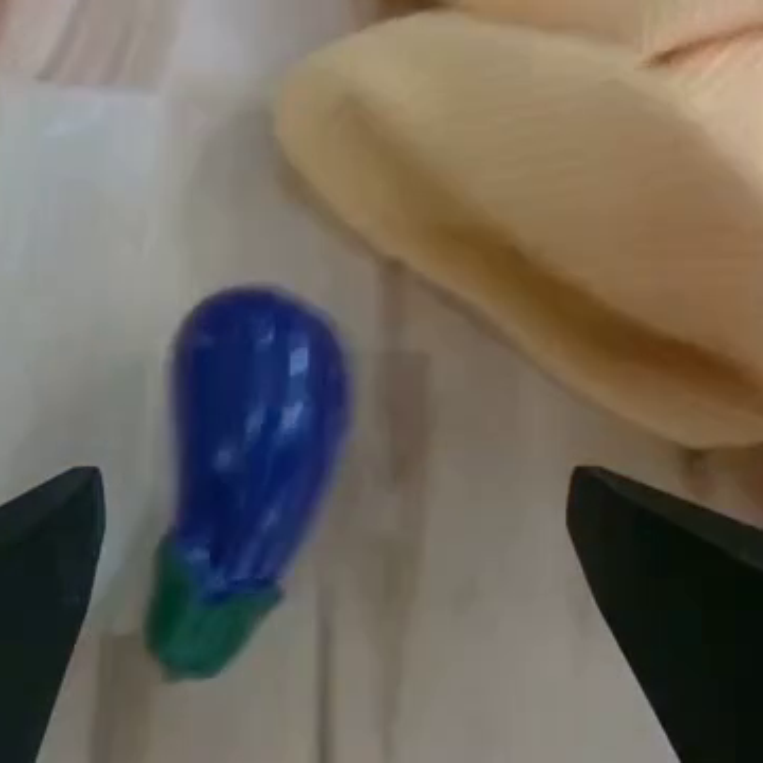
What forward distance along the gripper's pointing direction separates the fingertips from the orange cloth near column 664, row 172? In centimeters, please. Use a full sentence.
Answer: Only counting the approach direction, the orange cloth is forward of the fingertip plane by 2.6 centimetres.
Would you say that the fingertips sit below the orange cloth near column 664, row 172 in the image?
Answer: Yes.
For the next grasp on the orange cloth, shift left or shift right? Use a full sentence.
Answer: Measured against the claw, the orange cloth lies right.
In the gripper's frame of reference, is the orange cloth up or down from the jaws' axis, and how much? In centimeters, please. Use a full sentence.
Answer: According to the wrist camera, the orange cloth sits relative to the claw's center line at 4.8 centimetres up.
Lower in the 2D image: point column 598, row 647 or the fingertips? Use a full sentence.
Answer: Point column 598, row 647 is lower in the 2D image.
